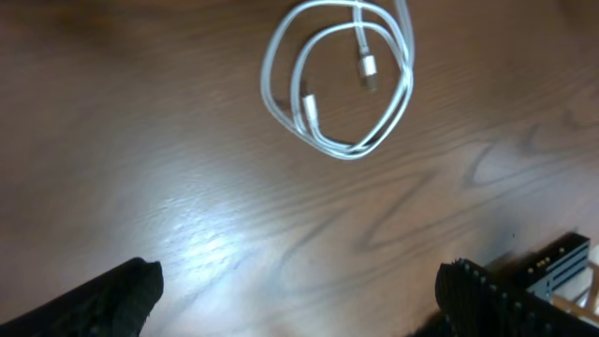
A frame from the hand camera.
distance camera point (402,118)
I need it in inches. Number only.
10.8
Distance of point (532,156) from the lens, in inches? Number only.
14.5
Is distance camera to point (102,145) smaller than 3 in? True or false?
false
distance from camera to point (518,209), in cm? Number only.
38.6
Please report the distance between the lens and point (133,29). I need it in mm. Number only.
177
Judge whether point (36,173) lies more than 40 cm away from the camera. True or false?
false
